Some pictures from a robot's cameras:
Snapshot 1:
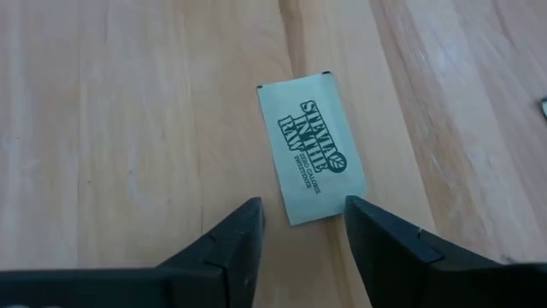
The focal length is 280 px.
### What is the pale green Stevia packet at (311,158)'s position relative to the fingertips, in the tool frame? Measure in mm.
The fingertips need to go 5mm right, 16mm up and 11mm forward.

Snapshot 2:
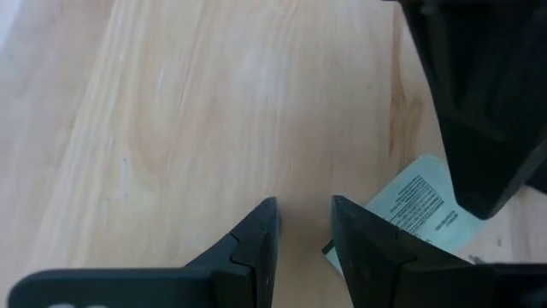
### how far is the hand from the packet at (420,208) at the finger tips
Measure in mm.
Approximately 45mm.

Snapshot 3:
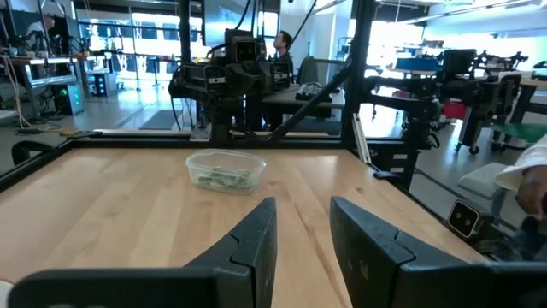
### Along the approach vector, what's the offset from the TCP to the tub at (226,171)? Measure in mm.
373mm or so.

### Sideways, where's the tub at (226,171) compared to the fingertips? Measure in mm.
I'd say 103mm left.

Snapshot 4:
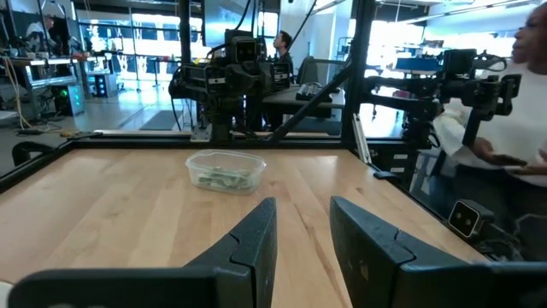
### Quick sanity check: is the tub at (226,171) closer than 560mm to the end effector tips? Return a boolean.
True

